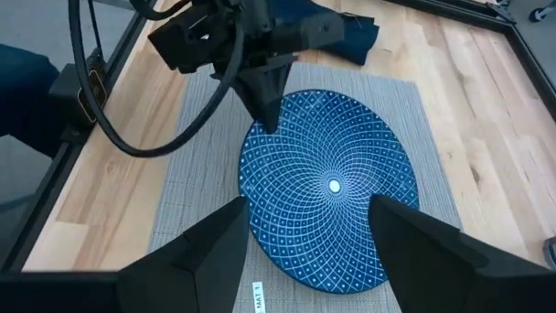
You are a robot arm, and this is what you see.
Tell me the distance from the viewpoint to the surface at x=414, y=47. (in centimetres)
That's 56.3 cm.
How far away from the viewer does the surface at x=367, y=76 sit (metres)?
Somewhere near 0.483 m.
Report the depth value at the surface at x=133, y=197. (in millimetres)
The surface at x=133, y=197 sits about 298 mm away.
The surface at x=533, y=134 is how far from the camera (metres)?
0.505 m from the camera.
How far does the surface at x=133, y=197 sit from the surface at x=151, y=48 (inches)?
Roughly 8.8 in in a straight line.
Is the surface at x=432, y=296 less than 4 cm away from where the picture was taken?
No
